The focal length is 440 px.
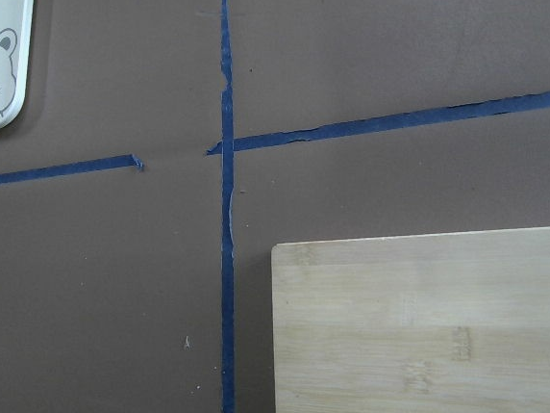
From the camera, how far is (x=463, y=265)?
0.865ft

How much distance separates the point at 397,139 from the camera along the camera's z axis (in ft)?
0.99

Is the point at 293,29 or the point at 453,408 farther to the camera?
the point at 293,29

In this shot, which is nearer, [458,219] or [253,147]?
[458,219]

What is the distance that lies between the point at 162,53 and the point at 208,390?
0.28m

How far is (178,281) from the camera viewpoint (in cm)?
34.8

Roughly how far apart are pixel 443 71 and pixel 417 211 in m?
0.10

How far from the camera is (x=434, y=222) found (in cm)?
28.4

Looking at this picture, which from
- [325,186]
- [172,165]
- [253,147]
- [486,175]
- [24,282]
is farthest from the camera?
[24,282]

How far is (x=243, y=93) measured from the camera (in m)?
0.35

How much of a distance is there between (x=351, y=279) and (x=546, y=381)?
11.9cm

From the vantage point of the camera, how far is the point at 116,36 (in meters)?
0.41

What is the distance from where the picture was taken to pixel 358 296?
0.925ft

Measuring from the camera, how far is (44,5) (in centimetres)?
45.6

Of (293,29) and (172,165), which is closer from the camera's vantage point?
(293,29)

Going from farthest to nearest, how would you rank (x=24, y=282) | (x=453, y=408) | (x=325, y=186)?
(x=24, y=282) → (x=325, y=186) → (x=453, y=408)

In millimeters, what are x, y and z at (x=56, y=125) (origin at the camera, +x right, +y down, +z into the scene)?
(-207, -77, 423)

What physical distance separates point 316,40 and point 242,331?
22.3 cm

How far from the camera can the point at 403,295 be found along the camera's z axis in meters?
0.27

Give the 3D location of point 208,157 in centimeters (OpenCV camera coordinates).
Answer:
(-5.3, -3.9, 35.5)

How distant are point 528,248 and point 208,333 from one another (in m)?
0.22

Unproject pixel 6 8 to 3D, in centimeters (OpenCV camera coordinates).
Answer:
(-28.8, -21.2, 47.6)

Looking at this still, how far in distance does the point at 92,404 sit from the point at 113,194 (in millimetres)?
171
